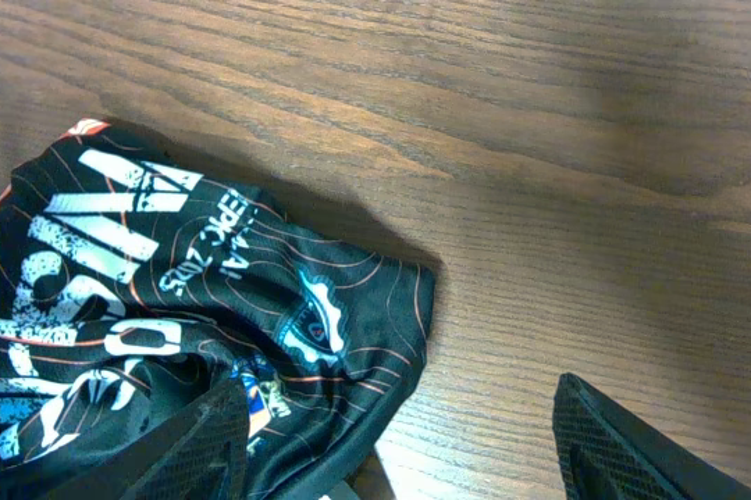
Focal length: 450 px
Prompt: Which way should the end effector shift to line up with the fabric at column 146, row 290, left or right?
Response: left

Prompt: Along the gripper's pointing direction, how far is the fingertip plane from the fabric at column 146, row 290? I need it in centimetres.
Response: 10.9 centimetres

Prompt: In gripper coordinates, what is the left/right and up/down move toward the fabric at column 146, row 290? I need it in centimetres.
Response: left 11.8 centimetres, down 3.4 centimetres

